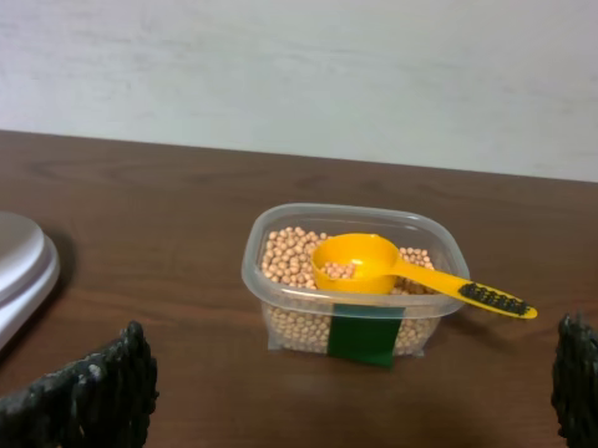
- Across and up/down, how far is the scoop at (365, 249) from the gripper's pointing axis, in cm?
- Go 1.4 cm to the right and 8.4 cm down.
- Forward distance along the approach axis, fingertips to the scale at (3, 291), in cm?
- Roughly 16.0 cm.
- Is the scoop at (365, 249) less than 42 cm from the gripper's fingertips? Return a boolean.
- True
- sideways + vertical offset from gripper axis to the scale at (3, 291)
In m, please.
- In gripper coordinates, pointing the fingers straight at the scale at (3, 291) calls for a shift of 0.240 m to the left and 0.089 m down.
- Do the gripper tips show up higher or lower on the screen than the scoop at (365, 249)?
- The gripper tips are lower in the image.
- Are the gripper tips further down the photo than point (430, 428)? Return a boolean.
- False.
